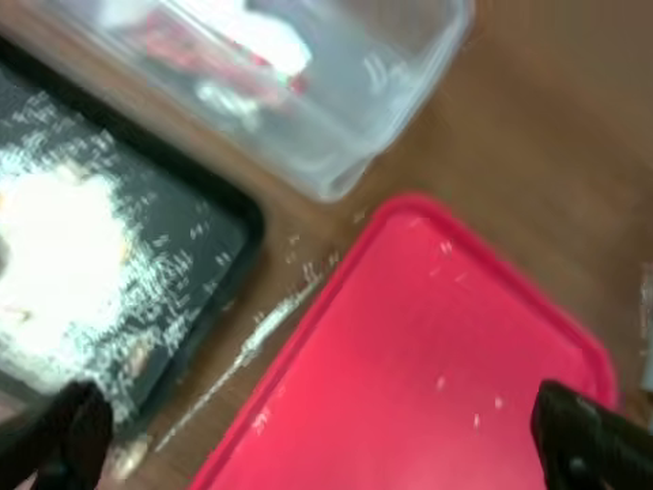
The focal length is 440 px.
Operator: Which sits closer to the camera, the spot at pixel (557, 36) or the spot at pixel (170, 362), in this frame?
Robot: spot at pixel (170, 362)
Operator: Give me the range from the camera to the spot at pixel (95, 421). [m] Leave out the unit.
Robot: 0.089
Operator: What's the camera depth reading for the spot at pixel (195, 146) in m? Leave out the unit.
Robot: 0.353
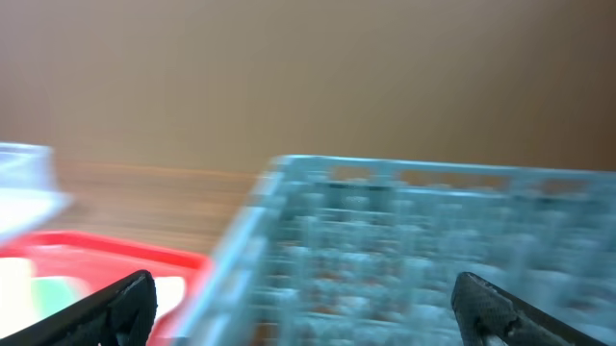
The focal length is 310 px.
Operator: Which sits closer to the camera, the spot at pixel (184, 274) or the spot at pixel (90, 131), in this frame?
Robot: spot at pixel (184, 274)
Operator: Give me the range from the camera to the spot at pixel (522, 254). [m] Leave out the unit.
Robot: 0.387
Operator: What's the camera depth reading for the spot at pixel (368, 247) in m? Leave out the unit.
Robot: 0.404
